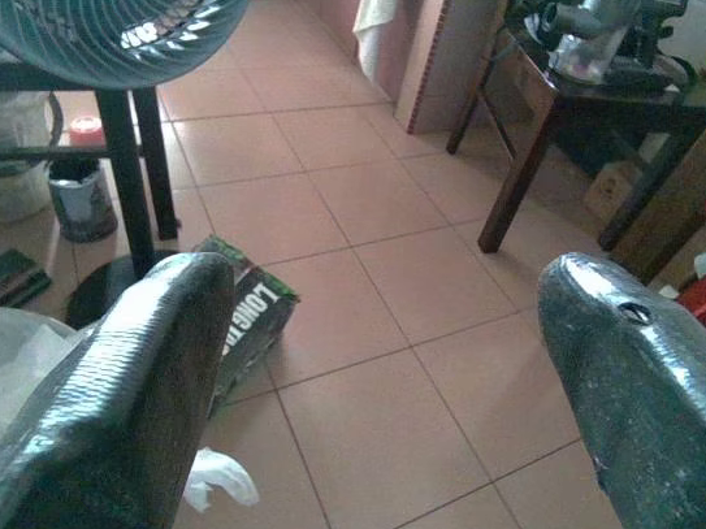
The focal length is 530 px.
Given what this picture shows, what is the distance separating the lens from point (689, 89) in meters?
1.086

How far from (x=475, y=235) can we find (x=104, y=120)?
2.840 feet

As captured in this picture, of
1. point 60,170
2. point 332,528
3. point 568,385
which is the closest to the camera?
point 568,385

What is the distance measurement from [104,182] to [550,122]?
85.0 centimetres

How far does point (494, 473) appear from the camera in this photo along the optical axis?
0.888m

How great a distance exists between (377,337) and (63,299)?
574 mm

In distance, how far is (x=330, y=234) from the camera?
1172mm

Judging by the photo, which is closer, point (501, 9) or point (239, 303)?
point (239, 303)

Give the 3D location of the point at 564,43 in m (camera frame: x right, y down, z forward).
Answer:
(0.402, -0.420, 0.988)

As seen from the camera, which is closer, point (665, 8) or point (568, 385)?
point (568, 385)

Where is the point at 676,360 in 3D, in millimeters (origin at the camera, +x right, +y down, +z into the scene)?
(39, 12, 64)

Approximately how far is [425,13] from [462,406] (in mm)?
962

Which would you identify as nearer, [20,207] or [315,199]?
[20,207]

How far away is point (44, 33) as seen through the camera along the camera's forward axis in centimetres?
41.1

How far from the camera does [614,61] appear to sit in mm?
1029

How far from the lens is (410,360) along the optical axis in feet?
3.275

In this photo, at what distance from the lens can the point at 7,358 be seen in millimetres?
471

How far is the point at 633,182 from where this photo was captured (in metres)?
1.277

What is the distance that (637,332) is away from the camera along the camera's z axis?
7.0 cm

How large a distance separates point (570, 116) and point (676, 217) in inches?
12.06

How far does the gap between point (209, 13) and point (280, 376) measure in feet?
2.044

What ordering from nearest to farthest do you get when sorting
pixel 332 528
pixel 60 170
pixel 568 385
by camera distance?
pixel 568 385, pixel 332 528, pixel 60 170

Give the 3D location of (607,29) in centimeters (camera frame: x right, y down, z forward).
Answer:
(46.2, -42.7, 94.2)
